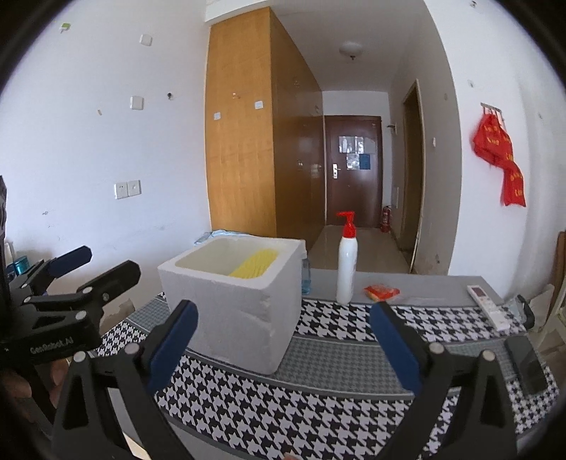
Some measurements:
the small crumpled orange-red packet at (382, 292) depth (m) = 0.44
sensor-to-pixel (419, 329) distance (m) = 0.33
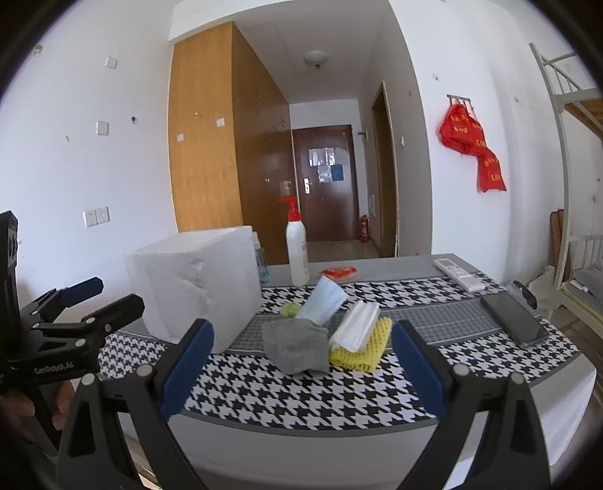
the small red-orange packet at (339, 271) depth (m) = 0.53
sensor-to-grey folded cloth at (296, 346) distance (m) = 0.27
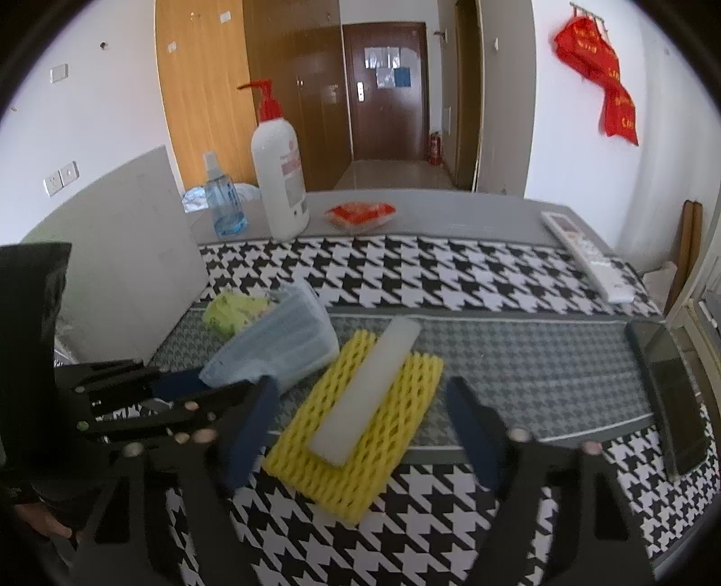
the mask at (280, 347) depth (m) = 0.16
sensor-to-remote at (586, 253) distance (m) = 0.24
